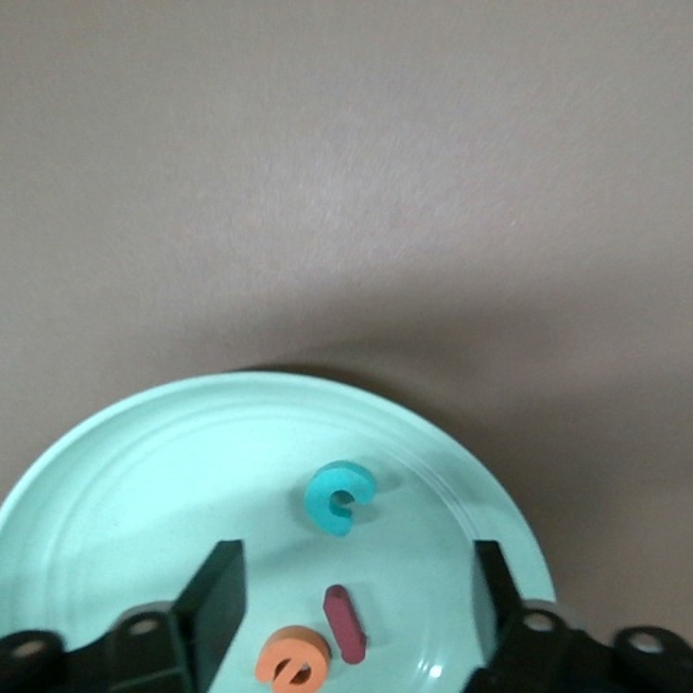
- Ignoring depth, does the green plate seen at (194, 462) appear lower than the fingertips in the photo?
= Nope
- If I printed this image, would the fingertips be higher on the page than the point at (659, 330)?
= Nope
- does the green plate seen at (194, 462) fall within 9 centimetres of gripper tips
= Yep
